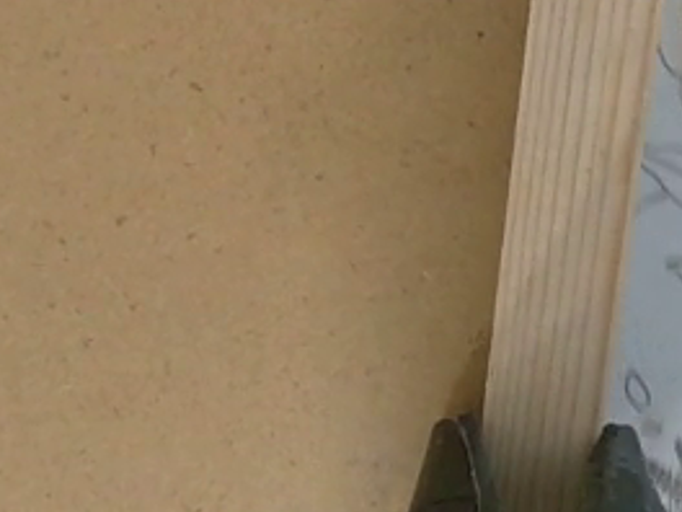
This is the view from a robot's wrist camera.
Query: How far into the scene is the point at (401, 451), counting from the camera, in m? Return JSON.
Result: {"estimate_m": 0.159}
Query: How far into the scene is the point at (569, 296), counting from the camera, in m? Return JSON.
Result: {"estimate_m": 0.137}
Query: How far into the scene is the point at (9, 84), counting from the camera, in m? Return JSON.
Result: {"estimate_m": 0.159}
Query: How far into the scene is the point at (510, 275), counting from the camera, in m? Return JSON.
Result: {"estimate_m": 0.141}
